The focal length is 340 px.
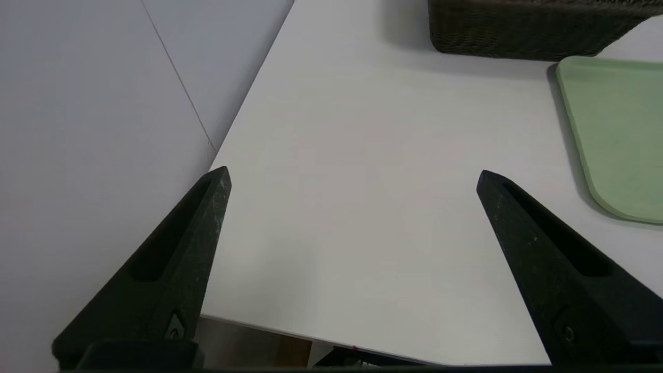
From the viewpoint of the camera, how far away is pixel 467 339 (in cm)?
28.7

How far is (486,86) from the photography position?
0.47 m

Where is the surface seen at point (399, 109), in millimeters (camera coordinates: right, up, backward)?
(92, 107, -450)

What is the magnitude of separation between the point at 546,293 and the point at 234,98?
1.492 ft

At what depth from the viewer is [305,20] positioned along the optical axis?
58.2 centimetres

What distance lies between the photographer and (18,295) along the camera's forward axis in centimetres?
21.8

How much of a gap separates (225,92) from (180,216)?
0.38 m

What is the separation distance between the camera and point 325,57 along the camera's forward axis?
52.2 cm

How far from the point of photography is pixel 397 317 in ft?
0.99

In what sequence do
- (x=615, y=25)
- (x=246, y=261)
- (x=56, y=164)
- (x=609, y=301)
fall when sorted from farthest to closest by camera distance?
(x=615, y=25)
(x=246, y=261)
(x=56, y=164)
(x=609, y=301)

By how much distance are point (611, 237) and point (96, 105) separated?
0.48 metres

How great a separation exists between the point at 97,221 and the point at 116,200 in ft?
0.08

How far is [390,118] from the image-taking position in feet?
1.45

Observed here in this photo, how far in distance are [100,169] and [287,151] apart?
0.665 ft

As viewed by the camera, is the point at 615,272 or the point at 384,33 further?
the point at 384,33

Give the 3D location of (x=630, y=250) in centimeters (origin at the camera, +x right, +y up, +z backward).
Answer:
(29.5, -6.1, -32.6)

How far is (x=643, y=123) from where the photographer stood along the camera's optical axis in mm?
415

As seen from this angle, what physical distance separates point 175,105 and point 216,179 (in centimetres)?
27.5

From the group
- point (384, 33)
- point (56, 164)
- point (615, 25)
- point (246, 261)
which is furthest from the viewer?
point (384, 33)

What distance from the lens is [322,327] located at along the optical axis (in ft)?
0.98

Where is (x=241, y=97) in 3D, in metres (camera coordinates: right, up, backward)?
(-0.131, 0.133, -0.486)

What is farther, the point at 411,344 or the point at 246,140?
the point at 246,140
